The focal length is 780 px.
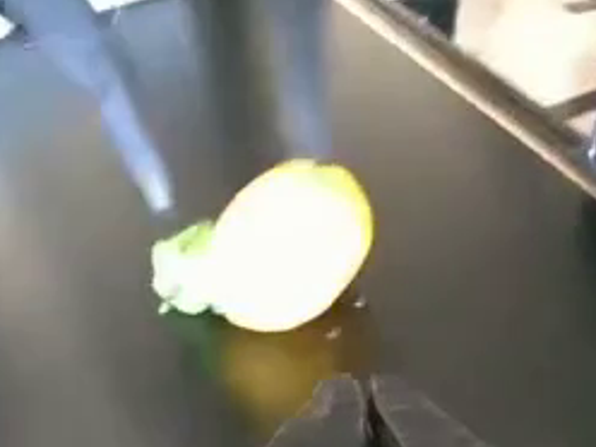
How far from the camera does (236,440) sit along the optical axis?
0.784 feet

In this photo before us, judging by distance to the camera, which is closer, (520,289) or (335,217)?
(335,217)

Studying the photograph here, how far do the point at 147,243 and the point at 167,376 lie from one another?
69mm

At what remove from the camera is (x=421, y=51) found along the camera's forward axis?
0.414 metres

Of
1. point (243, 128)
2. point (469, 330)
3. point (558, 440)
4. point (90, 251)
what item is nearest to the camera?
point (558, 440)

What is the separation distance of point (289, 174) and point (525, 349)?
0.099m

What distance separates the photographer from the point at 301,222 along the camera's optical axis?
249 millimetres

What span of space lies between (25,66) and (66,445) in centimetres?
25.0

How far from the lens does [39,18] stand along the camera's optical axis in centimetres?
21.3

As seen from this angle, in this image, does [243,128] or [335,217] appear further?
[243,128]

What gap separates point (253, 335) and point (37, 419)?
0.077 meters

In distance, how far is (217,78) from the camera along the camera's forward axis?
404 millimetres

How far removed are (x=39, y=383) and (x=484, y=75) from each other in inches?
10.07

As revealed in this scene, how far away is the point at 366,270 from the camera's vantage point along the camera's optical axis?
29.4cm

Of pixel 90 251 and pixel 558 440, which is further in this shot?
pixel 90 251

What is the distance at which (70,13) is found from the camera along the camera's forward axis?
21.5cm

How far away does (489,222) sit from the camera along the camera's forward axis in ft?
1.024

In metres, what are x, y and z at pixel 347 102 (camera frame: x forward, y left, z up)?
(0.380, -0.024, 0.058)

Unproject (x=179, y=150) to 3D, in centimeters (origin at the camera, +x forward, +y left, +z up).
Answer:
(35.8, 5.4, 3.3)

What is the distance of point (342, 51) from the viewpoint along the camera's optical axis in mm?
419

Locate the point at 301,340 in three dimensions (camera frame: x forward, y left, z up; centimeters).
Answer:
(27.0, -0.1, -4.1)

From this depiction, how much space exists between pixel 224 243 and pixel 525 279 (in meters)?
0.113

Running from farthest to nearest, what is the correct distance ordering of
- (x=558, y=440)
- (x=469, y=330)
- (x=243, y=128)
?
(x=243, y=128)
(x=469, y=330)
(x=558, y=440)
